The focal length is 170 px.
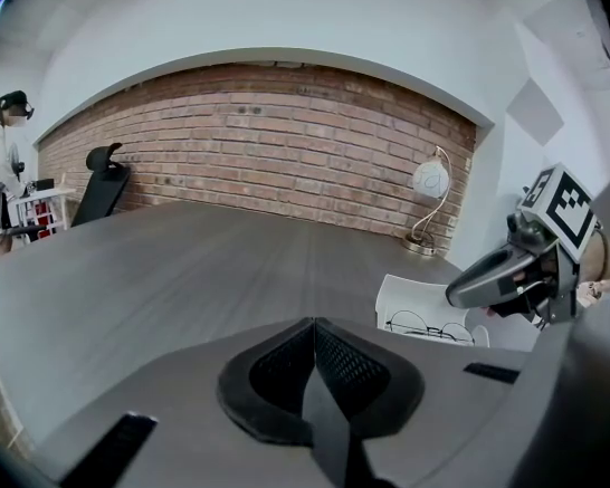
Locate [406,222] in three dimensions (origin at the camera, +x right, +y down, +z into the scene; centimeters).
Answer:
(47.8, -9.9, 71.7)

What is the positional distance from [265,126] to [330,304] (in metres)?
0.74

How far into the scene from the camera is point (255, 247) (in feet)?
1.27

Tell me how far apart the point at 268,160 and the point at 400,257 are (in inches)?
25.22

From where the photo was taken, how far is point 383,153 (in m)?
0.62

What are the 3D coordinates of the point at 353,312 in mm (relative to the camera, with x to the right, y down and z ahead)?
(68, 98, 226)

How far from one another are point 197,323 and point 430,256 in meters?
0.72

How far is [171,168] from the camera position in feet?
2.32

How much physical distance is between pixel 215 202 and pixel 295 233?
488 millimetres

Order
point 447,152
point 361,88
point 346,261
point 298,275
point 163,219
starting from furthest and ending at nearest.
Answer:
point 447,152, point 361,88, point 163,219, point 346,261, point 298,275

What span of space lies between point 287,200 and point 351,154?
338 millimetres

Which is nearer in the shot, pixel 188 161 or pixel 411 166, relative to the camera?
pixel 411 166

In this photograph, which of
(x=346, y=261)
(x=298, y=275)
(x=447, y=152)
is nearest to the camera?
(x=298, y=275)

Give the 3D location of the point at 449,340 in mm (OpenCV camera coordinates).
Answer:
(176, 121, 152)

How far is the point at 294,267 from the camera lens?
1.078 ft

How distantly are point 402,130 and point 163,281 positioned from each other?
3.015 feet

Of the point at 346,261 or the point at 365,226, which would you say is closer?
the point at 346,261

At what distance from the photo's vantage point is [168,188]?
74.3 cm

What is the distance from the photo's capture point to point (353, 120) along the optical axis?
58.9 centimetres

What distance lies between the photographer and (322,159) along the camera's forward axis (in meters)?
0.66

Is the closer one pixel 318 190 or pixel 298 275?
pixel 298 275

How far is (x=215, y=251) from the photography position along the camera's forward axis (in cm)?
32.8

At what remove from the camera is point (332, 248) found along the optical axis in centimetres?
46.5
